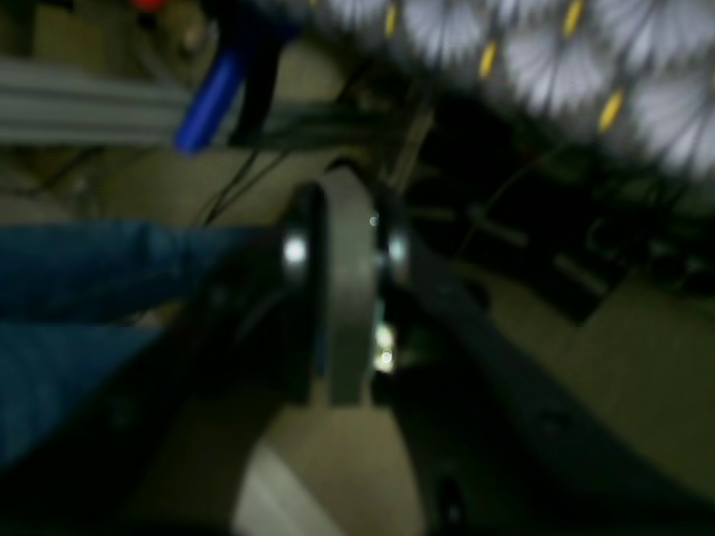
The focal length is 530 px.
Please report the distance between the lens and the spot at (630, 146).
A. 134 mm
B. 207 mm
A

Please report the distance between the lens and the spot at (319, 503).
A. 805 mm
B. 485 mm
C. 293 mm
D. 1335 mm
D

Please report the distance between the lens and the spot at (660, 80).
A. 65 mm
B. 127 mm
B

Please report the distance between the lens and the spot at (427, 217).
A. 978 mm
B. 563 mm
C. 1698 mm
A

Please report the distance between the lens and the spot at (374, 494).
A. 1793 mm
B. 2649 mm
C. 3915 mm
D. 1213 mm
D

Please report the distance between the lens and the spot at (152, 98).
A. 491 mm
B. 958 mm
A

